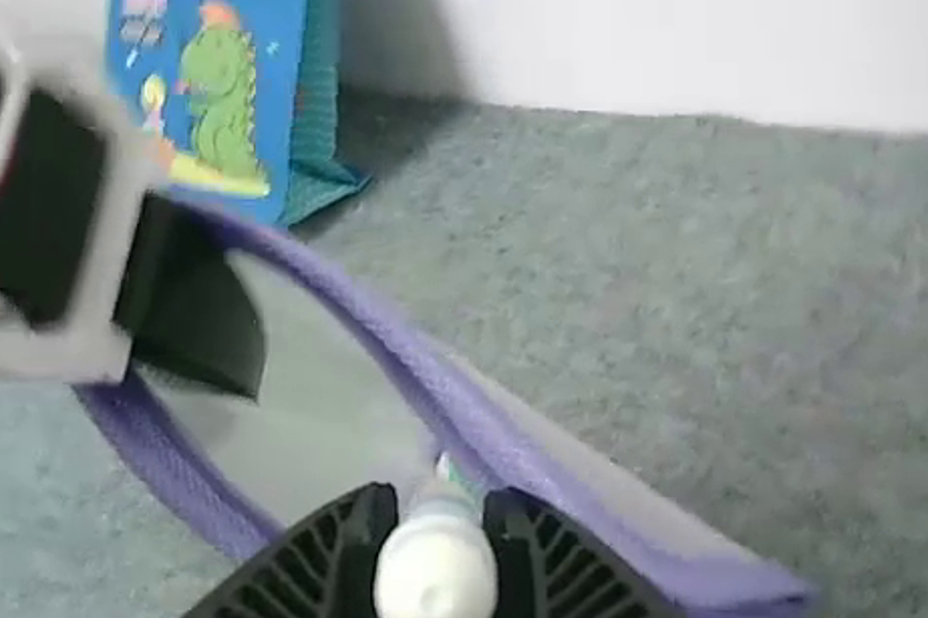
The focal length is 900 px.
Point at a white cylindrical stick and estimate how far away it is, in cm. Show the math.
Pixel: (437, 582)
Endpoints: (394, 532), (498, 593)
Size in the image = sqrt((498 - 394)^2 + (593 - 532)^2) = 121 px
True size ≈ 1.5 cm
Distance = focal length * true size / size in the image = 900 * 1.5 / 121 = 11.2 cm
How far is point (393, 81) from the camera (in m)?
0.643
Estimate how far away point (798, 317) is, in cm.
38.2
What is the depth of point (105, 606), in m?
0.377
